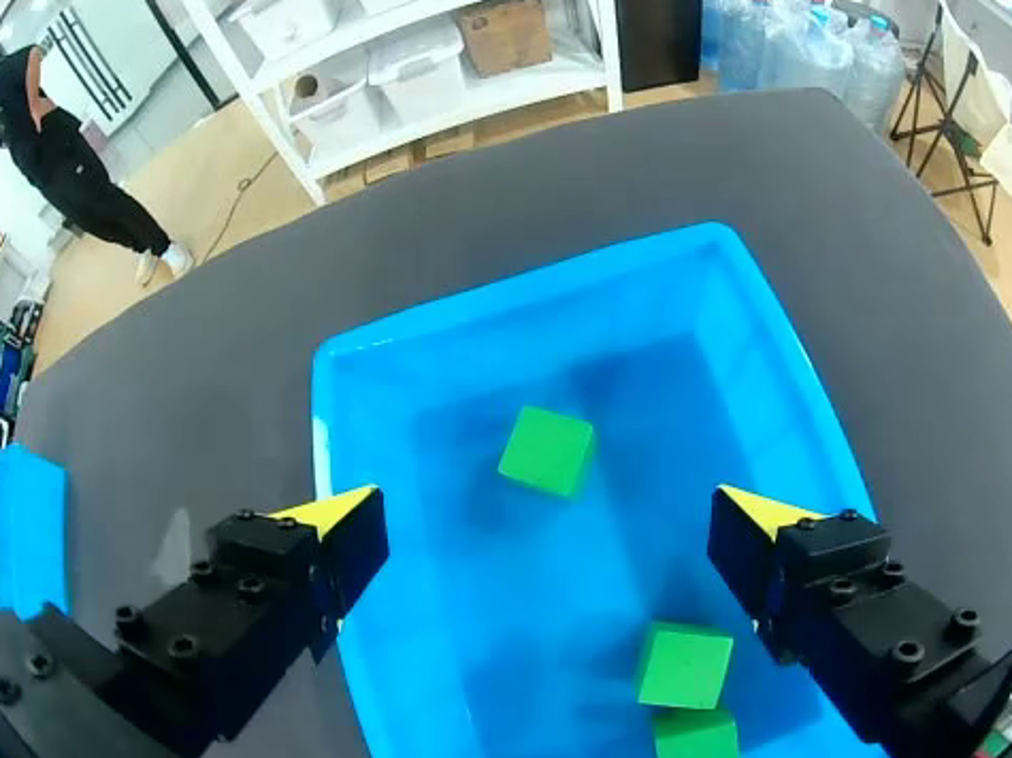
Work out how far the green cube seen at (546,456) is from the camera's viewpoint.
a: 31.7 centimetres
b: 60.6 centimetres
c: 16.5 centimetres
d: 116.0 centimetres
c
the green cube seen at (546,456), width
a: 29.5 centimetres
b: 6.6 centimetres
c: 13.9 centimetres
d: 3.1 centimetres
d
